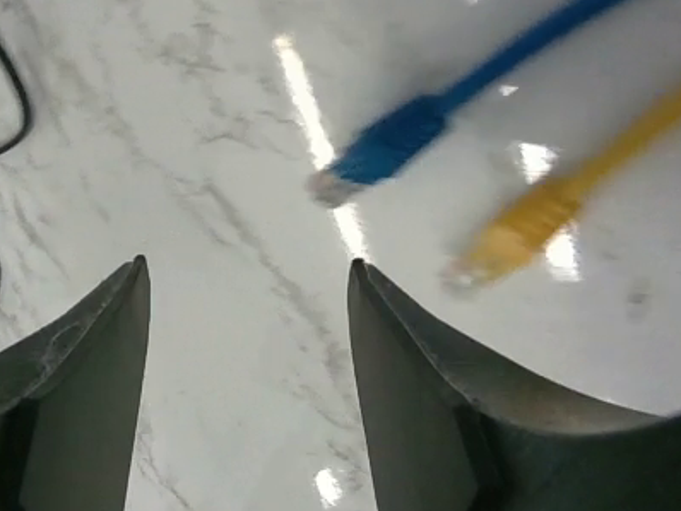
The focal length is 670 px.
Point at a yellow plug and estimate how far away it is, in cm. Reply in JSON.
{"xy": [519, 234], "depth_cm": 16.7}
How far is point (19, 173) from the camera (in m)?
0.322
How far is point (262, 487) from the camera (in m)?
0.324
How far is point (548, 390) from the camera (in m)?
0.080
